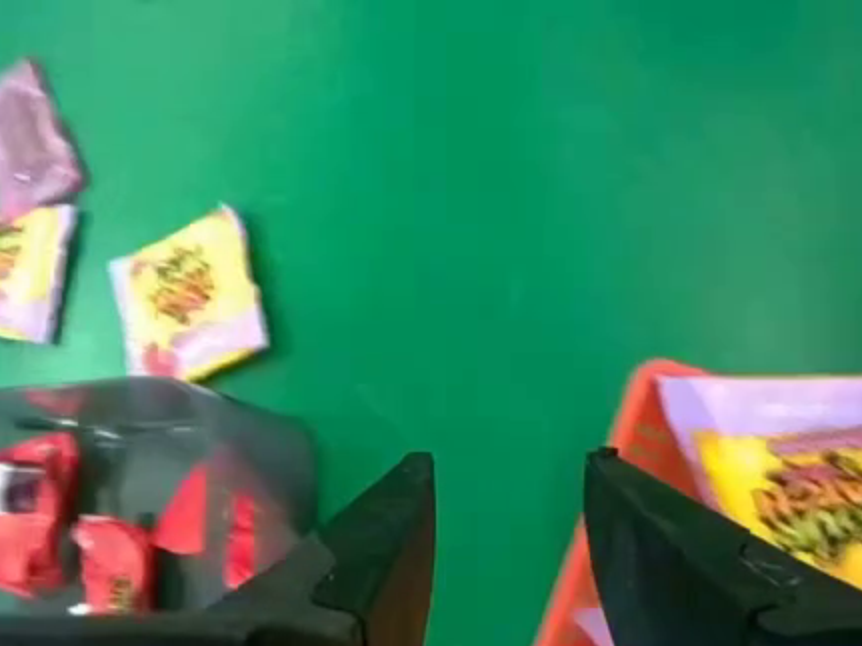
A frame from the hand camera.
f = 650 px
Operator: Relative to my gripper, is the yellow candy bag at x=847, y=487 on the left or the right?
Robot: Right.
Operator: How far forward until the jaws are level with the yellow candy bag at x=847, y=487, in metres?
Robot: ~0.054 metres.
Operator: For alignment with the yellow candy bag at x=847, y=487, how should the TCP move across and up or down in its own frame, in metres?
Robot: Right: 0.095 metres / down: 0.033 metres.
